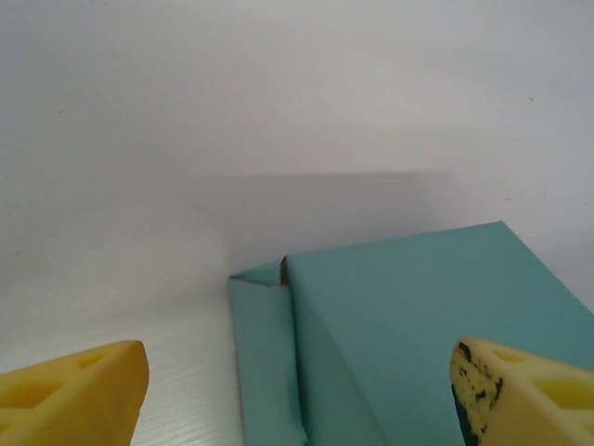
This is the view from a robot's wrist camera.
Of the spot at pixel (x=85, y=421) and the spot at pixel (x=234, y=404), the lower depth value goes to the spot at pixel (x=85, y=421).
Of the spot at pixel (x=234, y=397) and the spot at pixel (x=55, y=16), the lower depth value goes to the spot at pixel (x=55, y=16).
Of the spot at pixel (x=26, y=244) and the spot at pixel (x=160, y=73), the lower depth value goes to the spot at pixel (x=26, y=244).
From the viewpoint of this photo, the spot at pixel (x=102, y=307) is 126 millimetres away.
